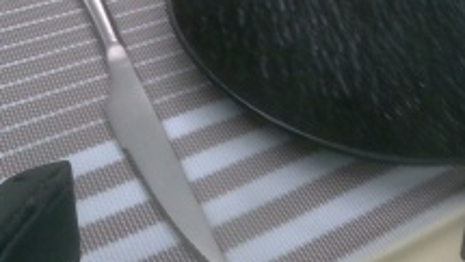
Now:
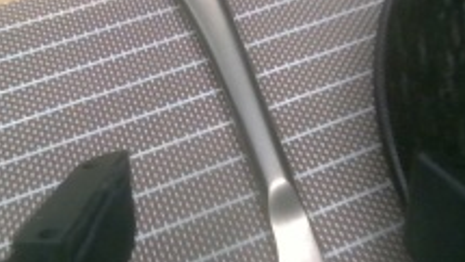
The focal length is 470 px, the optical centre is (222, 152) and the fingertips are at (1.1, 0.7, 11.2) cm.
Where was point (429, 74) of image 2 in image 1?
out of view
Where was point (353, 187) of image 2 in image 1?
[162, 53]
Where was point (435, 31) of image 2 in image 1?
out of view
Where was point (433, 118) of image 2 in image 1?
[203, 6]
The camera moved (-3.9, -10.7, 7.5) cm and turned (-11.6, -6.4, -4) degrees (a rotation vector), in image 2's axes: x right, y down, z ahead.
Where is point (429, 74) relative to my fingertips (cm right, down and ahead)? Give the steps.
In image 1: out of view, so can't triangulate
Estimated depth ≈ 14.0 cm
Right of the camera = (x - centre x) · depth / focal length = (429 - 222) · 14.0 / 470 = 6.2 cm
Down from the camera = (y - centre y) · depth / focal length = (74 - 152) · 14.0 / 470 = -2.3 cm
Offset = (right, down, depth) - fingertips = (6.2, -2.3, 14.0) - (1.1, 0.7, 11.2) = (5.1, -3.0, 2.8) cm
If I closed now, would that point be between the fingertips? no
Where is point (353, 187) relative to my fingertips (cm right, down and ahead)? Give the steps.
In image 1: (162, 53)
Lens distortion: small
With the camera's turn undone = (162, 53) rotated by (11.6, 6.4, 4) degrees = (224, -54)
Disparity in y = -54 - 187 = -241 px
Pixels from centre = -54 - 152 = -206 px
Depth = (focal length · move down - pixels from centre · move ahead) / disparity = (470 · (-10.7) - (-206) · 7.5) / (-241) = (-5029 - (-1545)) / (-241) = -3484 / (-241) = 14.5 cm
Right of the camera = (x - centre x) · depth / focal length = (353 - 222) · 14.5 / 470 = 4.0 cm
Down from the camera = (y - centre y) · depth / focal length = (187 - 152) · 14.5 / 470 = 1.1 cm
Offset = (right, down, depth) - fingertips = (4.0, 1.1, 14.5) - (1.1, 0.7, 11.2) = (2.9, 0.4, 3.3) cm
If I closed now, would that point be between the fingertips? no
